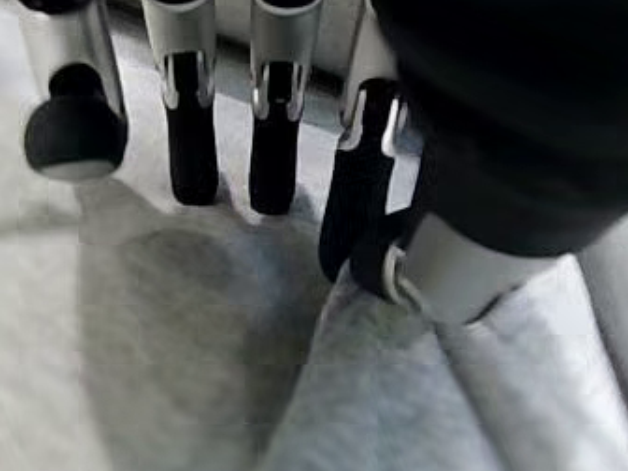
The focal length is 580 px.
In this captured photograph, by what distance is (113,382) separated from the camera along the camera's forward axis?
0.103m

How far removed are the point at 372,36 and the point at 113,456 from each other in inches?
4.00

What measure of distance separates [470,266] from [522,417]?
36mm

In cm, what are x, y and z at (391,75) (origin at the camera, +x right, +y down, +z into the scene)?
(1.7, -3.6, 13.4)

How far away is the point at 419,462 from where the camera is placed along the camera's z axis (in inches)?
4.33

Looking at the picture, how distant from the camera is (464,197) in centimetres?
7.5

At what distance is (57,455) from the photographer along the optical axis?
0.090m

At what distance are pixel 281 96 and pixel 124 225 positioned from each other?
5.1 cm

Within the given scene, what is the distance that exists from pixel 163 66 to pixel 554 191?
112 millimetres

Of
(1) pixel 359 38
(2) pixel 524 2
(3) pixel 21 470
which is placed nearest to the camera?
(2) pixel 524 2

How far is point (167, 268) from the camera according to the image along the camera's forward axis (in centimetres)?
12.8

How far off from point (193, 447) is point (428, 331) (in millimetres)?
55

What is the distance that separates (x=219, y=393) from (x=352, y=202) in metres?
0.054

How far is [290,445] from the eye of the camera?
11.2cm

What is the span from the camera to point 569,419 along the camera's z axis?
0.101 m

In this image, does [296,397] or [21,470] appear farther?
[296,397]

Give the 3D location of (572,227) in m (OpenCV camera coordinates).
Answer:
(0.030, -0.001, 0.072)

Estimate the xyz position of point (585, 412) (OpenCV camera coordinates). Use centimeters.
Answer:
(4.6, 3.0, 10.3)

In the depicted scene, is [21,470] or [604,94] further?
[21,470]

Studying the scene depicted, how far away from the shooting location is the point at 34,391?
97mm

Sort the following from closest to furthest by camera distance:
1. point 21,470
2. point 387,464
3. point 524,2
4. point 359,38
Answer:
point 524,2 → point 21,470 → point 387,464 → point 359,38

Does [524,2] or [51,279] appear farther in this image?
[51,279]

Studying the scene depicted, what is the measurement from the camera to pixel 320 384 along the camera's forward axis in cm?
11.9
